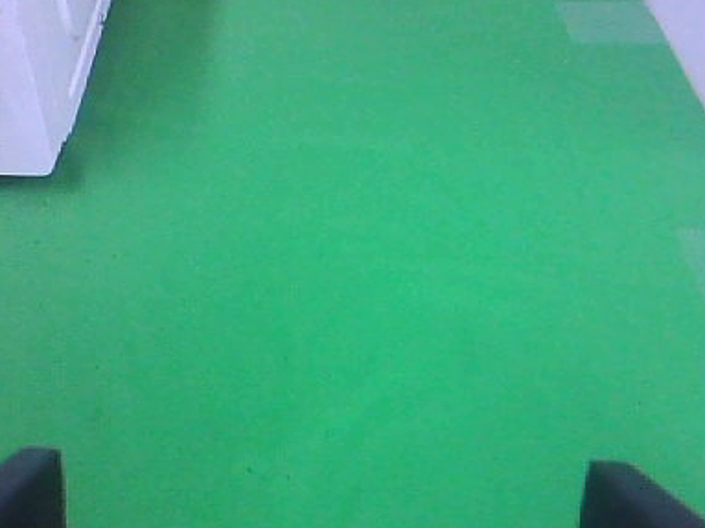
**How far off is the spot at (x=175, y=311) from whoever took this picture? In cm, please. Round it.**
47 centimetres

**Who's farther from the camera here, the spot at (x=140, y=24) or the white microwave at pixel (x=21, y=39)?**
the spot at (x=140, y=24)

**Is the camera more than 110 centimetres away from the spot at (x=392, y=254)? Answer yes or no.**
no

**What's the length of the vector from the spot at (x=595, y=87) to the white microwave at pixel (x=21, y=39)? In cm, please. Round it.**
37 centimetres

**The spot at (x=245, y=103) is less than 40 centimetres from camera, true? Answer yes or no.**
no

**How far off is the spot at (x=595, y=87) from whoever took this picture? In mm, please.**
625 millimetres

